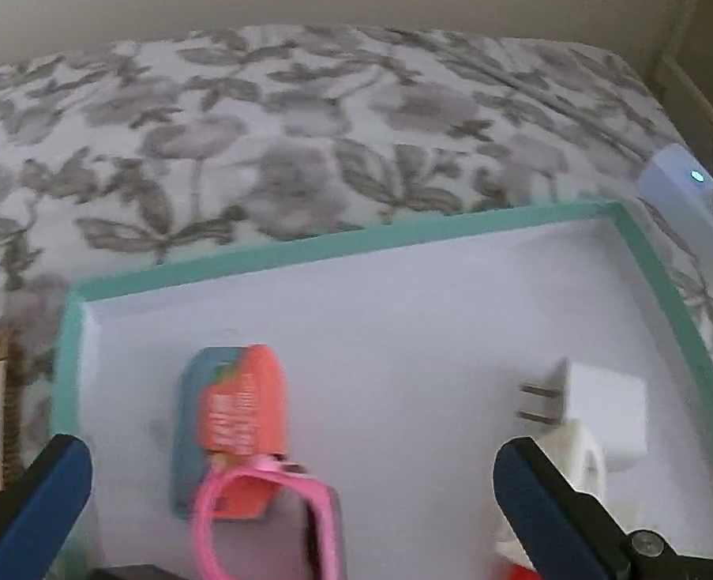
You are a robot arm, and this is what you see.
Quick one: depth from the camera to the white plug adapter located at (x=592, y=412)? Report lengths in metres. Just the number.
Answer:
0.181
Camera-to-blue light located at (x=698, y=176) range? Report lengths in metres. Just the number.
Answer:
0.275
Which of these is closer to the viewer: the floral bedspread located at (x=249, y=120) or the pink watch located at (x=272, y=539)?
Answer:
pink watch
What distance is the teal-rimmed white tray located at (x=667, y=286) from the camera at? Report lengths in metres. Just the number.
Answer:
0.224
